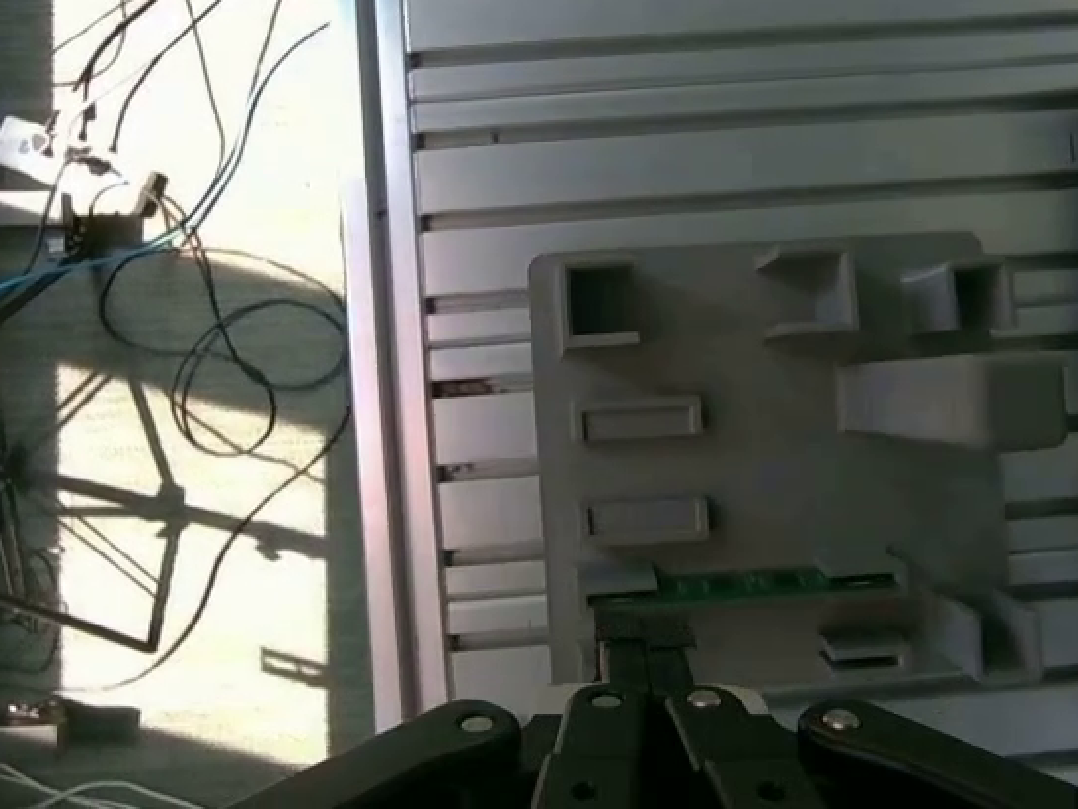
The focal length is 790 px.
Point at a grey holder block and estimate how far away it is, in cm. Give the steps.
Location: (986, 403)
Opposite edges: (952, 356), (952, 442)
Span in pixels = 442 - 356 = 86 px
Physical span ~ 2.7 cm
Distance = focal length * physical span / span in pixels = 790 * 2.7 / 86 = 24.8 cm
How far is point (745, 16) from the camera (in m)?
0.380
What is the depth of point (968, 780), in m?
0.098
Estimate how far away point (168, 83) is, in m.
1.204
